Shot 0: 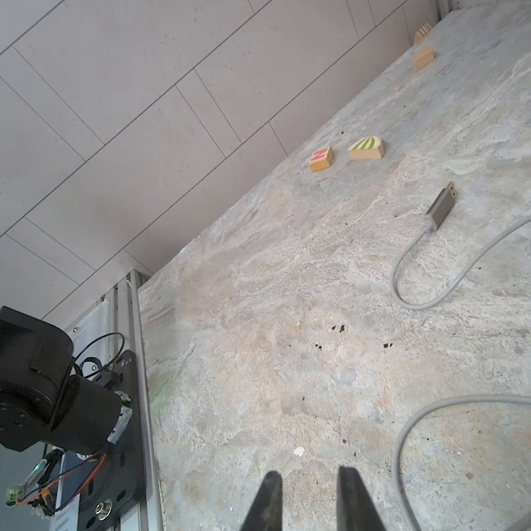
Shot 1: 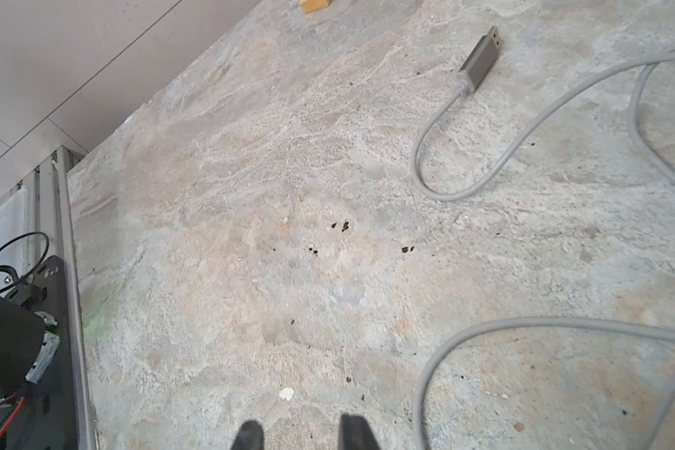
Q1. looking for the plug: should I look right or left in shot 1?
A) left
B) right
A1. B) right

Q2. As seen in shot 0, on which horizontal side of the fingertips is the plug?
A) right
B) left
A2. A) right

